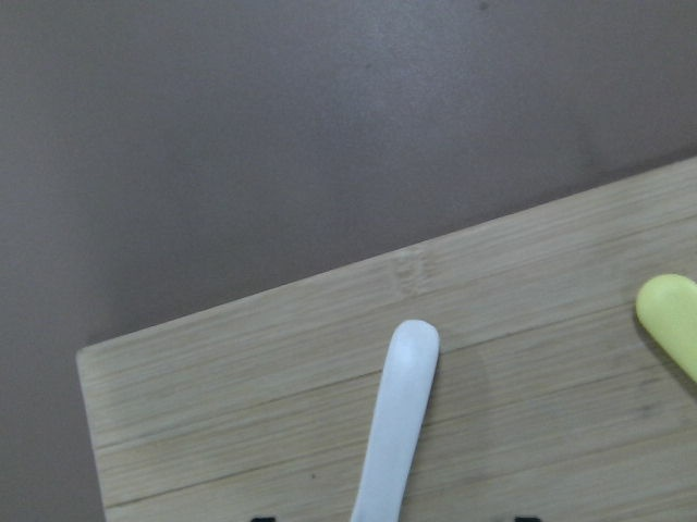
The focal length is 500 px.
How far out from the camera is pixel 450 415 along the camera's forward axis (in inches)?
7.04

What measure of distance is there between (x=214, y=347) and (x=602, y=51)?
196 millimetres

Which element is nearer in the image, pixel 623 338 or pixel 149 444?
pixel 623 338

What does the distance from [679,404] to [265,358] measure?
0.145 meters

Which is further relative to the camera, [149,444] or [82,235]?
[82,235]

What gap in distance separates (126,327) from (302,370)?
0.087 metres

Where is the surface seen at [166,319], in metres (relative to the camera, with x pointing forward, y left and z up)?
(0.219, 0.080, -0.026)

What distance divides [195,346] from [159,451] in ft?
0.139

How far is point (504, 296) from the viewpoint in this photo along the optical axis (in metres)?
0.181

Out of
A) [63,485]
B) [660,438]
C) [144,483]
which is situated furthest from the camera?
[63,485]

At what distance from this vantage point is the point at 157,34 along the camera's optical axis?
23.9cm

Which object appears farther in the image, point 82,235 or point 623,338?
point 82,235

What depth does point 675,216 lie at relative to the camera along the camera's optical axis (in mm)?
175

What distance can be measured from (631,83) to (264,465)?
206mm

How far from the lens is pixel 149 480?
194 mm

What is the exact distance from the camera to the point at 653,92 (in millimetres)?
197

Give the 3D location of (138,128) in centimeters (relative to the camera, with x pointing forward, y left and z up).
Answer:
(23.4, 9.8, 6.1)

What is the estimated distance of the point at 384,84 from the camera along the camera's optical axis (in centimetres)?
21.7

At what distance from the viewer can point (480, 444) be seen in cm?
17.6

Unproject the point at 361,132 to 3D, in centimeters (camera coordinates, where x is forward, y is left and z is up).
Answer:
(21.6, -0.5, 5.5)

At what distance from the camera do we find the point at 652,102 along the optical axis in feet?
0.646

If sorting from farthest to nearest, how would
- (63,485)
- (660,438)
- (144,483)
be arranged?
(63,485)
(144,483)
(660,438)

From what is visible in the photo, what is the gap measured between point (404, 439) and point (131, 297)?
13.5 centimetres
